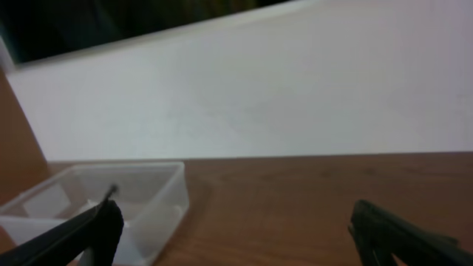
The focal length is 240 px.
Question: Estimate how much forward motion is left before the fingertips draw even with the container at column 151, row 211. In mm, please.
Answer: Roughly 210mm ahead of the tips.

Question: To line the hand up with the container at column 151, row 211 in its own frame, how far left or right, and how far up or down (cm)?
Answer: The sideways and vertical offset from the gripper's axis to the container at column 151, row 211 is 12.8cm left and 19.3cm down.

